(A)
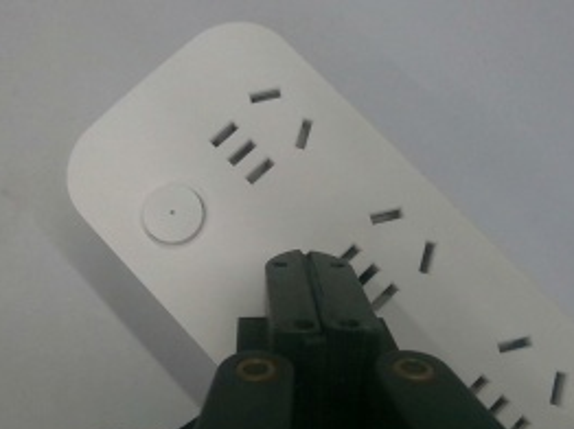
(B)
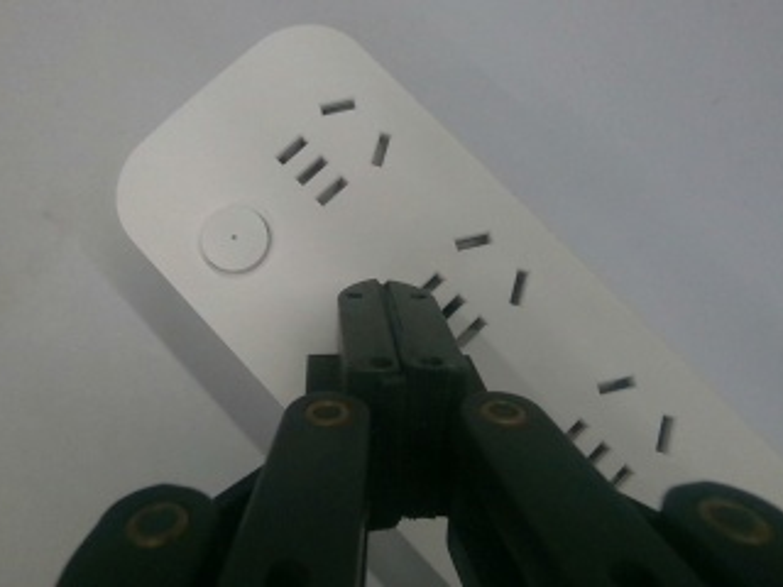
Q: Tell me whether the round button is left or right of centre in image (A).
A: left
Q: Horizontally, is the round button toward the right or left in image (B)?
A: left
